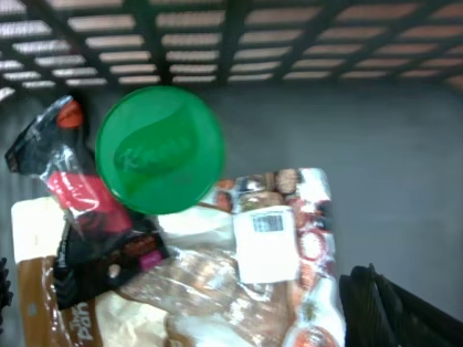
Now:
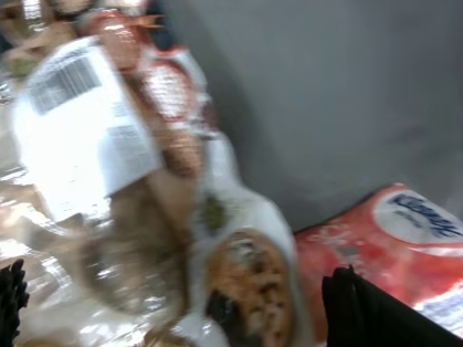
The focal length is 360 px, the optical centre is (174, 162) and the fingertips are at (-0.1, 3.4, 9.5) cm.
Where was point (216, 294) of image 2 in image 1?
out of view
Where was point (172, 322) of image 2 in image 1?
out of view
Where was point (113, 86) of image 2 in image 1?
[290, 233]
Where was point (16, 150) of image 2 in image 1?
[232, 240]
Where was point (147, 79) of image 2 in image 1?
[303, 235]
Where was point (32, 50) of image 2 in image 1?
[258, 198]
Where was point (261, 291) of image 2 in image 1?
out of view
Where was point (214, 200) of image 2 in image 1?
[312, 305]
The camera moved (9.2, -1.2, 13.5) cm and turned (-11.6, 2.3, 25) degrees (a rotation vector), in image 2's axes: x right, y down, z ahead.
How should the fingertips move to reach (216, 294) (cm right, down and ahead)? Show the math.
In image 1: out of view, so can't triangulate
Estimated depth ≈ 12.2 cm
Right of the camera = (x − centre x) × depth / focal length = (216 − 174) × 12.2 / 360 = 1.4 cm
Down from the camera = (y − centre y) × depth / focal length = (294 − 162) × 12.2 / 360 = 4.5 cm
Offset = (right, down, depth) − fingertips = (1.4, 4.5, 12.2) − (-0.1, 3.4, 9.5) = (1.5, 1.1, 2.7) cm
Between the fingers? no
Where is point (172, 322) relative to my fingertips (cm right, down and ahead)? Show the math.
In image 1: out of view, so can't triangulate
Estimated depth ≈ 12.7 cm
Right of the camera = (x − centre x) × depth / focal length = (172 − 174) × 12.7 / 360 = -0.1 cm
Down from the camera = (y − centre y) × depth / focal length = (322 − 162) × 12.7 / 360 = 5.6 cm
Offset = (right, down, depth) − fingertips = (-0.1, 5.6, 12.7) − (-0.1, 3.4, 9.5) = (0.0, 2.2, 3.2) cm
Between the fingers? no
